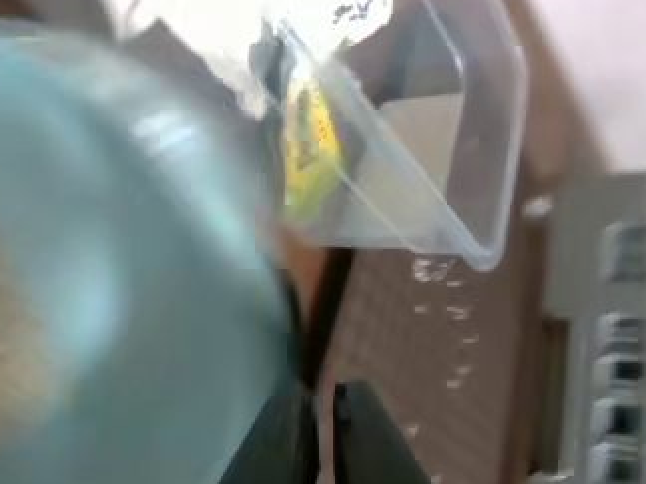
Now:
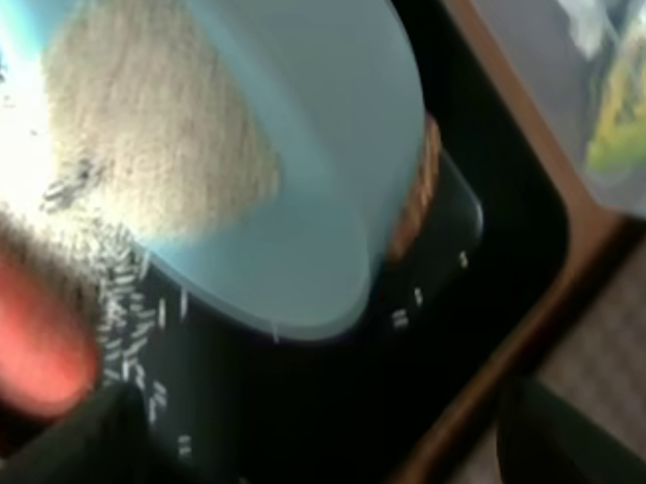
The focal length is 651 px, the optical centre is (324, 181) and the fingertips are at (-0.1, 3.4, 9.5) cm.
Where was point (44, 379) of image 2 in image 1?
out of view
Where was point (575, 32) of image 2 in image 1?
[241, 101]
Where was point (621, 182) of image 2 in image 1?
[317, 219]
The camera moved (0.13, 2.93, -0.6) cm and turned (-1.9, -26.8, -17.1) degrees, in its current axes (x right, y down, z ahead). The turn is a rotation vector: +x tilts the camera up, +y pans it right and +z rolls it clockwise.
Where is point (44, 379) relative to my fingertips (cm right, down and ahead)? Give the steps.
Match in image 1: out of view, so can't triangulate
Depth ≈ 18.2 cm
Right of the camera = (x - centre x) × depth / focal length = (44 - 324) × 18.2 / 651 = -7.8 cm
Down from the camera = (y - centre y) × depth / focal length = (379 - 181) × 18.2 / 651 = 5.5 cm
From the fingertips = (right, down, depth) - fingertips = (-7.8, 5.5, 18.2) - (-0.1, 3.4, 9.5) = (-7.7, 2.1, 8.7) cm
If I closed now, would that point be between the fingertips? no
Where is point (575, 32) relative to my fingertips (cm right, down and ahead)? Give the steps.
Match in image 1: (241, 101)
Lens distortion: small
Corrected for the turn = (241, 101) rotated by (1.9, 26.8, 17.1) degrees = (584, 99)
Disparity in y = 99 - 32 = 67 px
Pixels from centre = 99 - 181 = -82 px
Depth = (focal length × move down - pixels from centre × move ahead) / disparity = (651 × 2.93 - (-82) × (-0.6)) / 67 = (1907.43 - 49.2) / 67 = 1858.23 / 67 = 27.7 cm
Right of the camera = (x - centre x) × depth / focal length = (575 - 324) × 27.7 / 651 = 10.7 cm
Down from the camera = (y - centre y) × depth / focal length = (32 - 181) × 27.7 / 651 = -6.3 cm
From the fingertips = (right, down, depth) - fingertips = (10.7, -6.3, 27.7) - (-0.1, 3.4, 9.5) = (10.8, -9.7, 18.2) cm
If I closed now, would that point be between the fingertips? no
